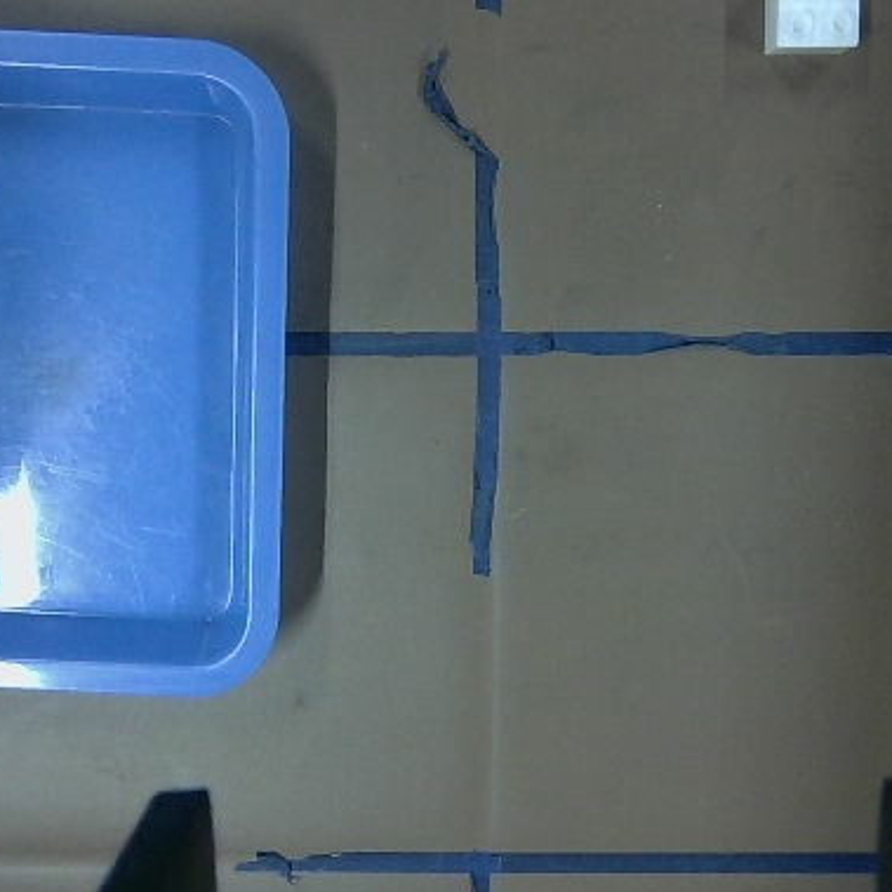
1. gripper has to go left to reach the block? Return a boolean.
false
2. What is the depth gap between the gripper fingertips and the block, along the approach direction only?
approximately 283 mm
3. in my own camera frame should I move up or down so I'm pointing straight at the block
up
